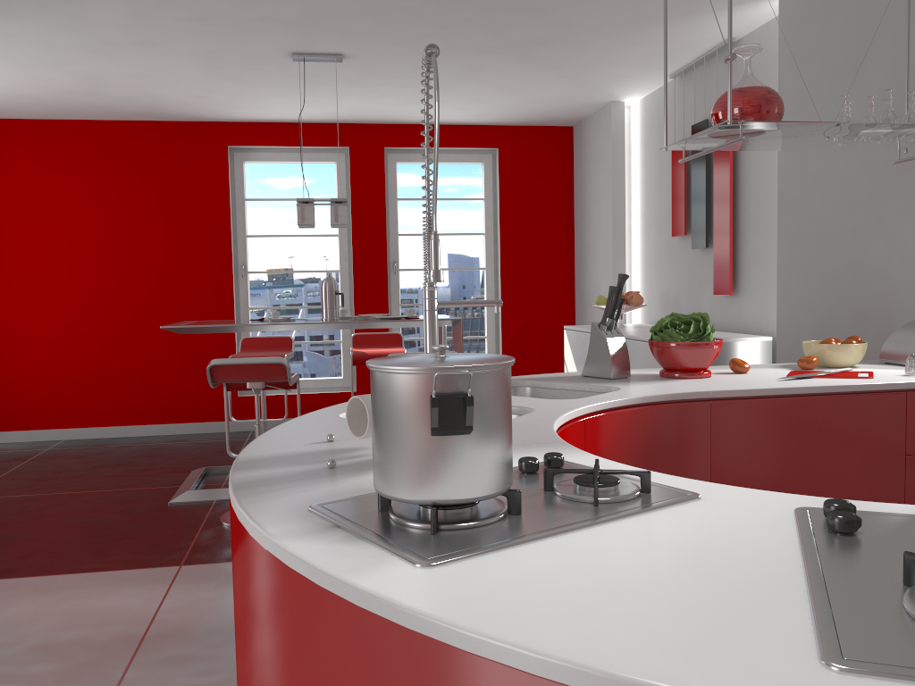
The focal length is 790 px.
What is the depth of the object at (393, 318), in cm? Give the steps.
Opposite edges: (370, 317), (411, 317)
True size ≈ 24.4 cm
Size in the image = 411 − 370 = 41 px
Distance = focal length × true size / size in the image = 790 × 24.4 / 41 = 470.1 cm
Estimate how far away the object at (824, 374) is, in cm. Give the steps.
Opposite edges: (787, 374), (874, 374)
True size ≈ 27.0 cm
Size in the image = 874 − 787 = 87 px
Distance = focal length × true size / size in the image = 790 × 27.0 / 87 = 245.2 cm
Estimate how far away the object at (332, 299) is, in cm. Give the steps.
Opposite edges: (330, 272), (330, 321)
True size ≈ 30.1 cm
Size in the image = 321 − 272 = 49 px
Distance = focal length × true size / size in the image = 790 × 30.1 / 49 = 485.3 cm
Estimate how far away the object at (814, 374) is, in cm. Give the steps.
Opposite edges: (787, 373), (856, 370)
True size ≈ 21.1 cm
Size in the image = √((856 − 787)² + (373 − 370)²) = 69 px
Distance = focal length × true size / size in the image = 790 × 21.1 / 69 = 241.6 cm
